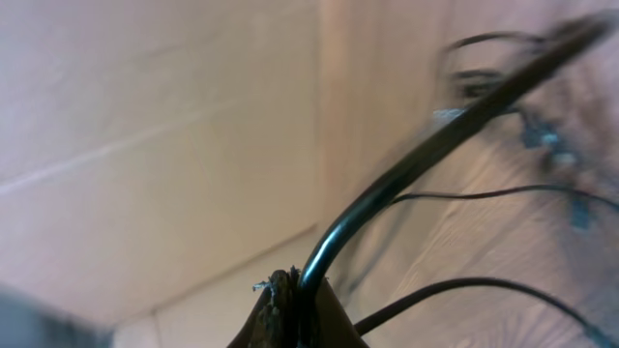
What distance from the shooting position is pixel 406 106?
0.464 meters

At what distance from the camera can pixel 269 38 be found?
1.807 feet

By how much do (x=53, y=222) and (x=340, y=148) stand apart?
58.8 centimetres

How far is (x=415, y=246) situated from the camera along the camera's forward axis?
2.032ft

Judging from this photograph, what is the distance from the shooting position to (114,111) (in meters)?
0.494

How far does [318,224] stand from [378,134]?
26.41 inches

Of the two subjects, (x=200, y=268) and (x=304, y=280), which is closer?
(x=304, y=280)

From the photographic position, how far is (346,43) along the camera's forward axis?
52.2cm

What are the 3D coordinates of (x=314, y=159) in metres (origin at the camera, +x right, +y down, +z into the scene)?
(0.022, -0.038, 0.892)

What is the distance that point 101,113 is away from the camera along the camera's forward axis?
0.485 metres

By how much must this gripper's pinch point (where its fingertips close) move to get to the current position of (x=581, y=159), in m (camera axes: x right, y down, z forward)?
(0.254, -0.046, 0.192)

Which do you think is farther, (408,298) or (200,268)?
(200,268)

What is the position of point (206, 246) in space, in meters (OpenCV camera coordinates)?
(-0.296, 0.220, 0.925)

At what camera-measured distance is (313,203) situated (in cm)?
108.7

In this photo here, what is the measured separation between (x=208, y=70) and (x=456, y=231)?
48.3cm

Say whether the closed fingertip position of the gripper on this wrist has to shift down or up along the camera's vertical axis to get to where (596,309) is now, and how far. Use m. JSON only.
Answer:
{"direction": "down", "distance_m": 0.115}

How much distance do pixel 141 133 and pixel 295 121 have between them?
12.89 inches

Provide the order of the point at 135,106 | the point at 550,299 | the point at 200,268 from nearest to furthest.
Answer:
the point at 550,299 < the point at 135,106 < the point at 200,268

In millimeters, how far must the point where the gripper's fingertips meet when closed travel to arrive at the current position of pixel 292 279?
12

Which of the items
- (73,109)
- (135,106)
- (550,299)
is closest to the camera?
(550,299)

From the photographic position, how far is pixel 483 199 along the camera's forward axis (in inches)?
16.24

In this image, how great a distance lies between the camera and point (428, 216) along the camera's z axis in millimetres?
535

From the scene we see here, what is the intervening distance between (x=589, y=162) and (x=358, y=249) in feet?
2.242

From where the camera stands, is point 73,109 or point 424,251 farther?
point 424,251

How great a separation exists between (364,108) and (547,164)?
12.04 inches

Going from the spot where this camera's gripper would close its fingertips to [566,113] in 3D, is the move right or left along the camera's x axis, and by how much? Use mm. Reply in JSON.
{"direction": "right", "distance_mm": 234}

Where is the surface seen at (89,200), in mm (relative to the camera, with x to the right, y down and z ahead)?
(-412, 53, 590)
